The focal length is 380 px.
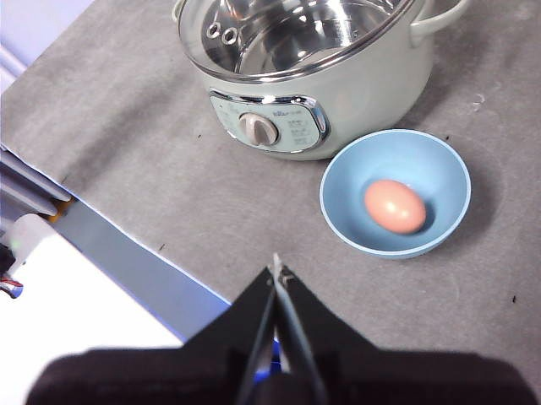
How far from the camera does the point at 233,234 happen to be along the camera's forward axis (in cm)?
41.3

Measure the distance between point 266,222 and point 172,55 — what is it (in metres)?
0.36

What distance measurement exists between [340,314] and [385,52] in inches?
8.87

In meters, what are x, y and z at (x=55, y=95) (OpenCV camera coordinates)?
(-0.384, -0.183, 0.662)

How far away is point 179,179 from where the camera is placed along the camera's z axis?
47.8 cm

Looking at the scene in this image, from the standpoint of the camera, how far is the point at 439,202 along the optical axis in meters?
0.34

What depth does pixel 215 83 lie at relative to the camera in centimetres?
34.5

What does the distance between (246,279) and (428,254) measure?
0.17m

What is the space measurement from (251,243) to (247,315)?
1.015 ft

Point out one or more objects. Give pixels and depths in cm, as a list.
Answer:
- brown egg (394,206): 33.0 cm
- plate (347,182): 36.4 cm

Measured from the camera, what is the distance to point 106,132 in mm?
568

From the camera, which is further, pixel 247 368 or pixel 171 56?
pixel 171 56

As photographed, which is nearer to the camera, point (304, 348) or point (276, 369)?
point (304, 348)

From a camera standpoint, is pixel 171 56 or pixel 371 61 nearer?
pixel 371 61

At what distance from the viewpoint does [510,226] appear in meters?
0.33

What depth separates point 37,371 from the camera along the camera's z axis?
409 mm

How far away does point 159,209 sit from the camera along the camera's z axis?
46.4cm

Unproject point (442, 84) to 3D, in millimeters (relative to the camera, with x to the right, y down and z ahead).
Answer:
(181, -128, 421)
